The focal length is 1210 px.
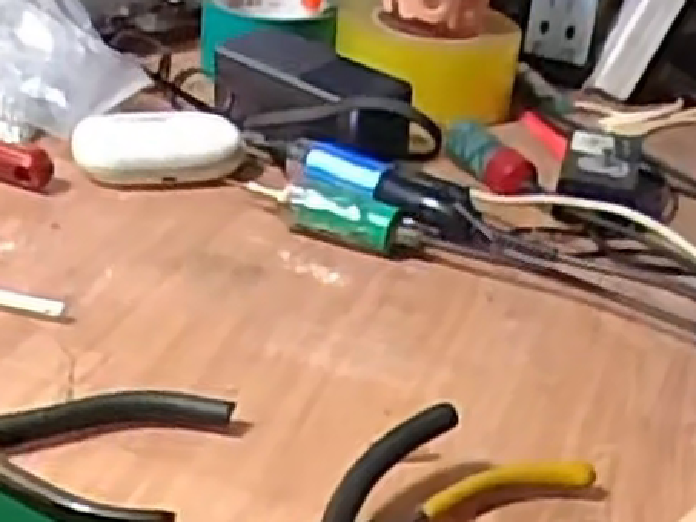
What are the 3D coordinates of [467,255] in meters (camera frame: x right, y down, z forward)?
(0.063, -0.003, 0.630)

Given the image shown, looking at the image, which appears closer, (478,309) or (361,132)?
(478,309)

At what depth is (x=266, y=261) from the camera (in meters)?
0.64

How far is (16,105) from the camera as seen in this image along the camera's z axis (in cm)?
70.2

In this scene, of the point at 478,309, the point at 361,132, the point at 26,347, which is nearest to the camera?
the point at 26,347

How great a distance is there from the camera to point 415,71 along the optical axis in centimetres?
79.6

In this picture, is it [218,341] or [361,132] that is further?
[361,132]

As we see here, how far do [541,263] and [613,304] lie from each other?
4.5cm

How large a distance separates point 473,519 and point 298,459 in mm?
75

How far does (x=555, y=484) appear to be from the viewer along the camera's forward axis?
477 millimetres

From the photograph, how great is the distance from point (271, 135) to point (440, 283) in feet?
0.50

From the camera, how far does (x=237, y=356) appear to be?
54.5cm

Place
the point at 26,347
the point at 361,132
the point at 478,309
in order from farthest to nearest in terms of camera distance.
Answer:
the point at 361,132 > the point at 478,309 > the point at 26,347

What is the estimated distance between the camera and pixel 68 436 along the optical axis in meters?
0.48

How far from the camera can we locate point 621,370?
0.57 m

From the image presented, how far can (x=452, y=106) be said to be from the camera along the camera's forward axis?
0.84 metres

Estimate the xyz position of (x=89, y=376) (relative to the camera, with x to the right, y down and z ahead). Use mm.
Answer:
(-108, 49, 518)

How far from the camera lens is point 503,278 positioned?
61.9cm

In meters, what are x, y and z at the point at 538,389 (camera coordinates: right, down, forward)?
(0.088, 0.059, 0.553)

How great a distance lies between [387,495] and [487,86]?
1.378ft

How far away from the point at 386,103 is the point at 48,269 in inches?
8.20

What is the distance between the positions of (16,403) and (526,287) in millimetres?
260
